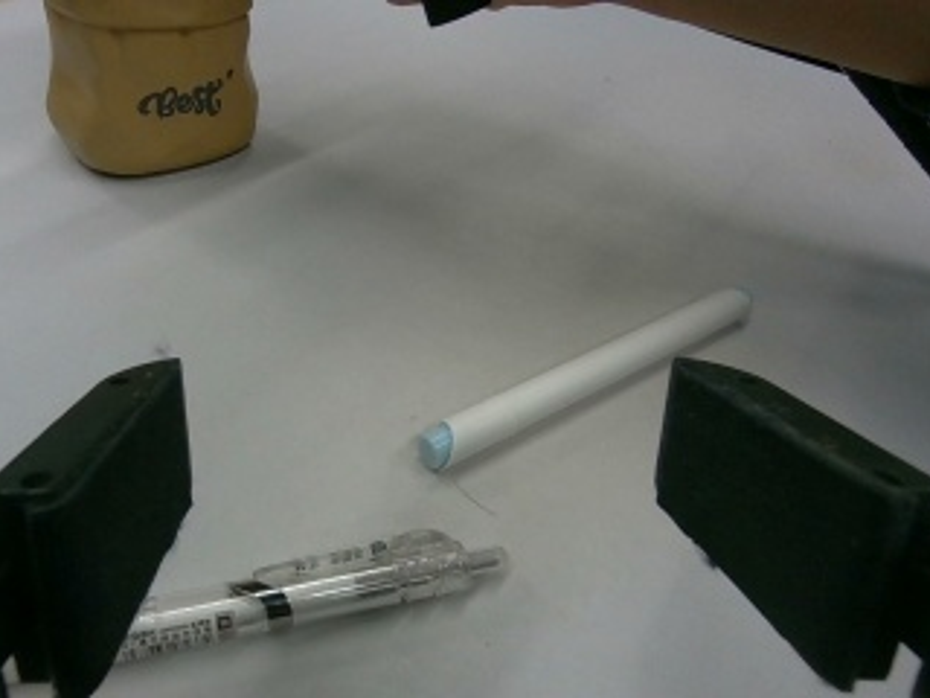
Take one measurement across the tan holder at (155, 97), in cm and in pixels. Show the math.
True size ≈ 7.7 cm
Opposite edges: (50, 87), (254, 87)
Size in pixels = 254 − 50 = 204 px
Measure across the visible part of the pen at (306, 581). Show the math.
True size ≈ 1.3 cm
Opposite edges: (302, 561), (314, 617)
Size in pixels = √((314 − 302)² + (617 − 561)²) = 57 px
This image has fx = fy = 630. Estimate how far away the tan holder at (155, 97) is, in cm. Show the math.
Distance from the camera = focal length × true size ÷ size in pixels = 630 × 7.7 ÷ 204 = 23.8 cm
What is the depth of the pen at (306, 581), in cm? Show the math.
Distance from the camera = focal length × true size ÷ size in pixels = 630 × 1.3 ÷ 57 = 14.4 cm
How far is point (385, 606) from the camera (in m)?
0.150
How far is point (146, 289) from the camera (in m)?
0.215
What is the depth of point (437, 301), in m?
0.228
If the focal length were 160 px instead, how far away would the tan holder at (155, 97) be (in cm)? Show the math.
Distance from the camera = focal length × true size ÷ size in pixels = 160 × 7.7 ÷ 204 = 6.0 cm
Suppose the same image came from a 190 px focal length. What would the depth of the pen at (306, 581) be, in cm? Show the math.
Distance from the camera = focal length × true size ÷ size in pixels = 190 × 1.3 ÷ 57 = 4.3 cm
